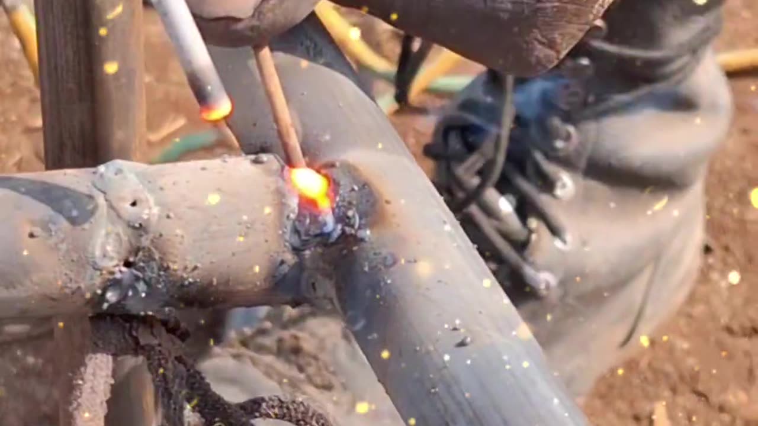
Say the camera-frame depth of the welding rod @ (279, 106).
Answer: 52.1 cm
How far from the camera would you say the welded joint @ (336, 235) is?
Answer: 51.8 cm
